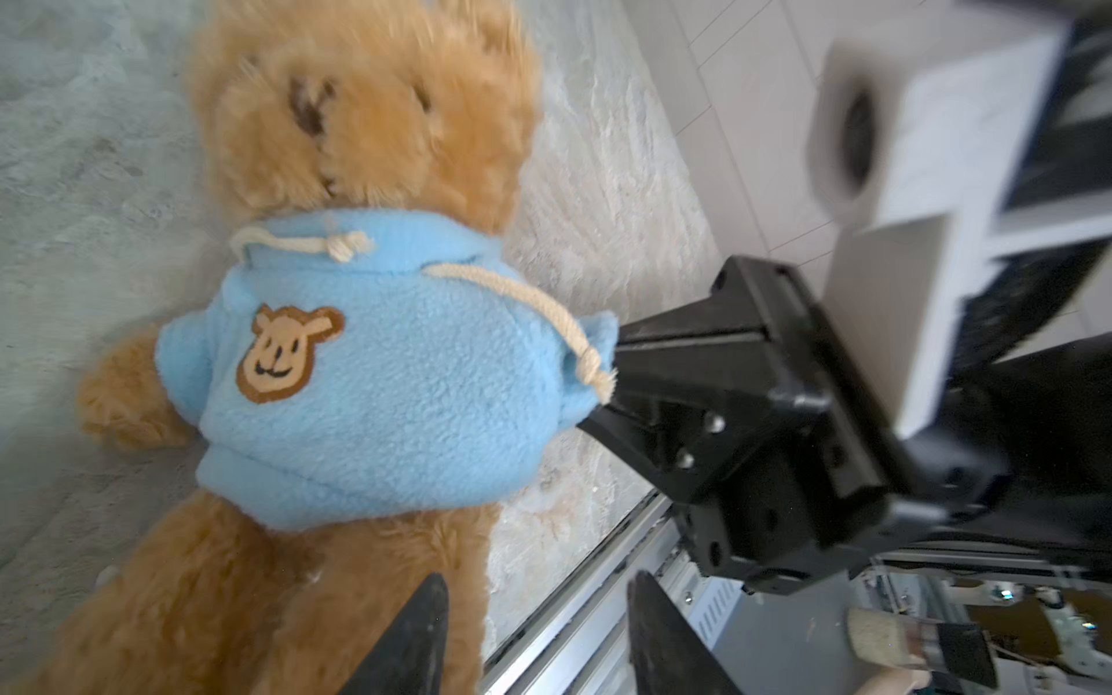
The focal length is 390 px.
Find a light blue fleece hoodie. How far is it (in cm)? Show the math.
Location: (376, 389)
Edges: (352, 210), (395, 513)
Apparent size = sqrt((395 - 352)^2 + (513 - 210)^2) = 306 px
Real size: about 8.8 cm
Depth = focal length * real size / apparent size = 390 * 8.8 / 306 = 11.2 cm
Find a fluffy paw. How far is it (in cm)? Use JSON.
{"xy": [129, 416], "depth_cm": 14.7}
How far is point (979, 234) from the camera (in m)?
0.073
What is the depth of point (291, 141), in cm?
12.1
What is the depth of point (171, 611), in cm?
10.5
